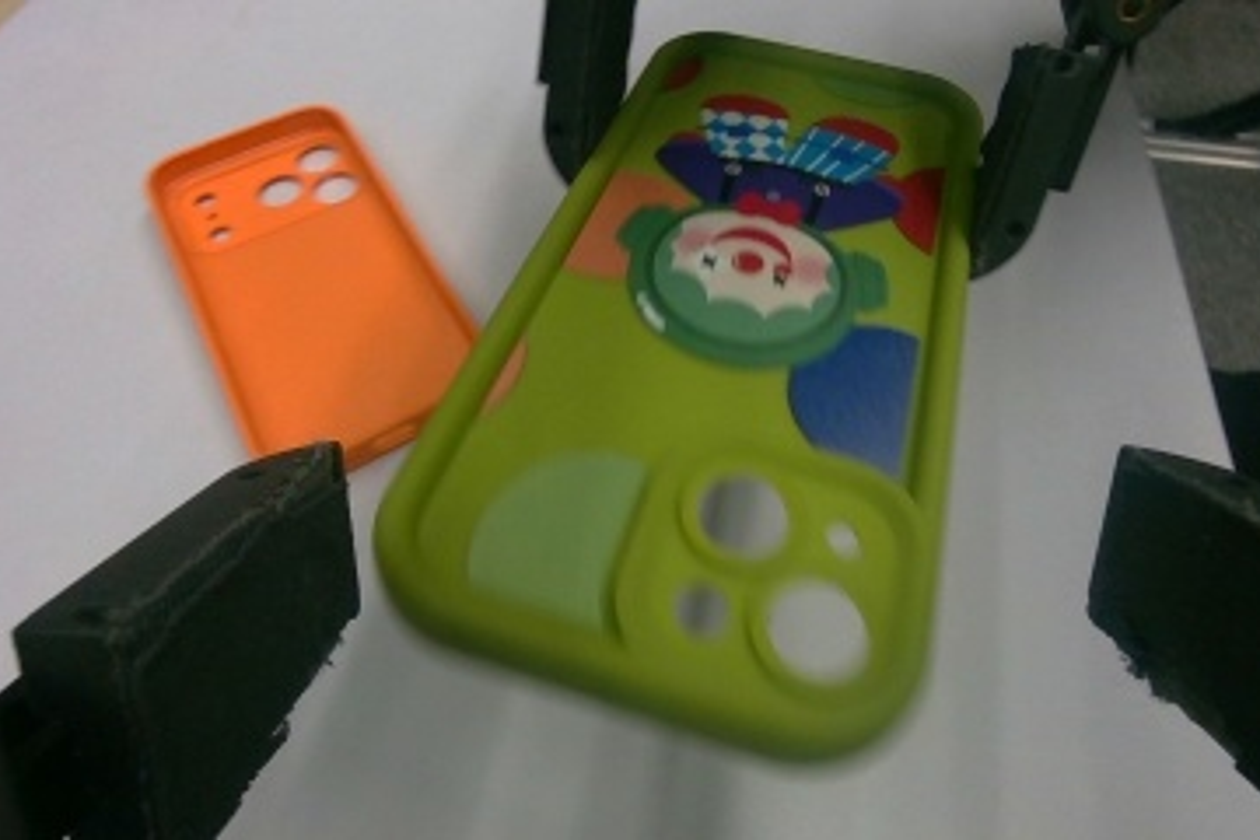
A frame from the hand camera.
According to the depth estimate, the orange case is 0.258 meters from the camera.
